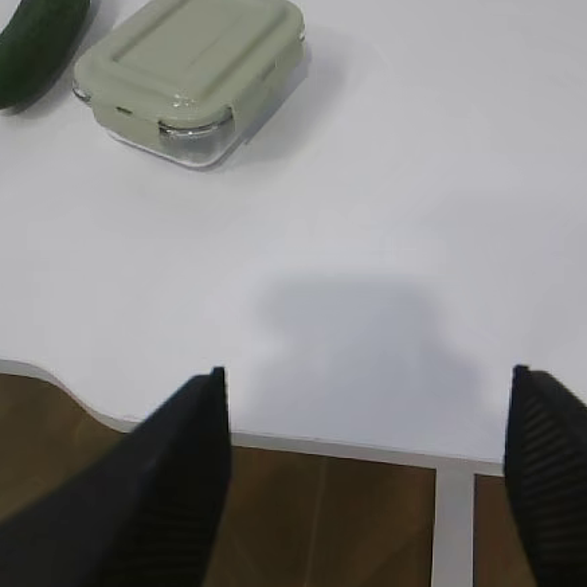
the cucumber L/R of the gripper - left
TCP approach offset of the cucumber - 359 millimeters
